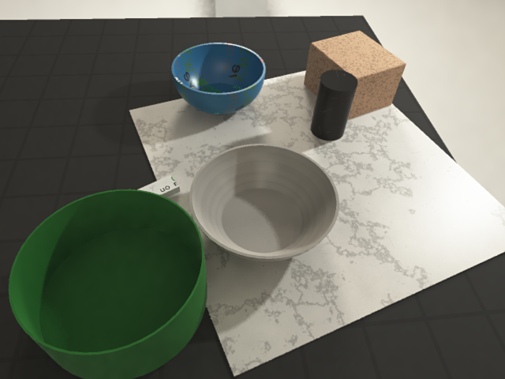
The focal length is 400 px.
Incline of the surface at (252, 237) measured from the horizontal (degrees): 0
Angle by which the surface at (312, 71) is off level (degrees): 90
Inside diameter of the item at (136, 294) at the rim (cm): 11.2
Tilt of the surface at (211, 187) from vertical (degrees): 37
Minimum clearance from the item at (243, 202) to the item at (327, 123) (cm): 6.3
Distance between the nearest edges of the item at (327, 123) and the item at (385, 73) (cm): 0.5
